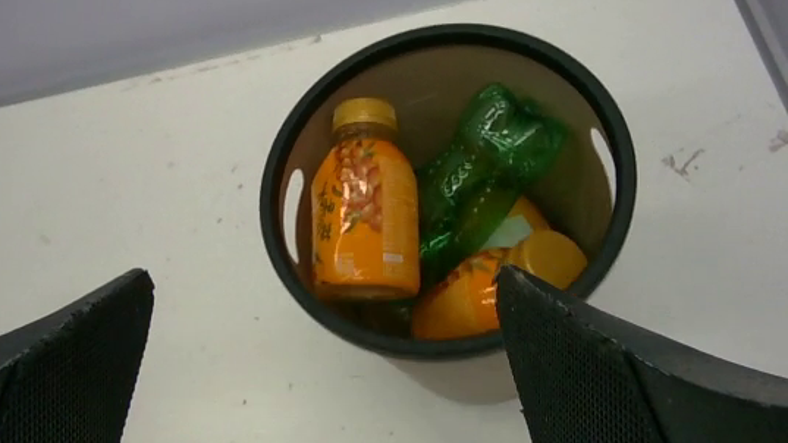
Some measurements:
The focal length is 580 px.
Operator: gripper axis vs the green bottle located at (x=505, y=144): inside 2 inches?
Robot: no
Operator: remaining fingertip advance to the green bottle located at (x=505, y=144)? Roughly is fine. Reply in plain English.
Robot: Around 6 inches to go.
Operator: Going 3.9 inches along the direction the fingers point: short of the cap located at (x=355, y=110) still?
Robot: yes
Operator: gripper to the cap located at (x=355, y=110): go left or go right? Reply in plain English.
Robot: Going by the photo, right.
